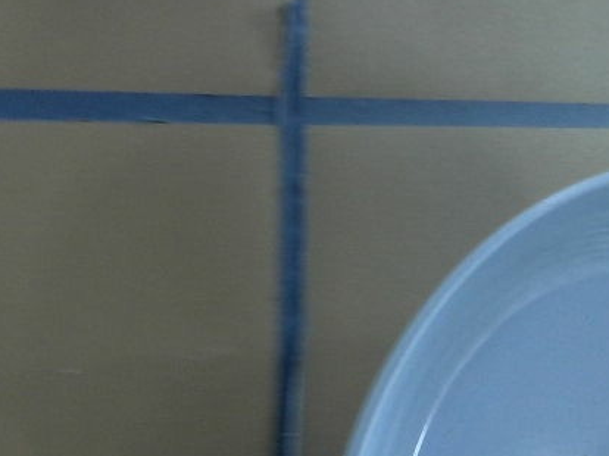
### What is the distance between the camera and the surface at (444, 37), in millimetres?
246 millimetres.

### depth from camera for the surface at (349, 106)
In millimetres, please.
230 millimetres.

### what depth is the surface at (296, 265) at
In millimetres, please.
221 millimetres.

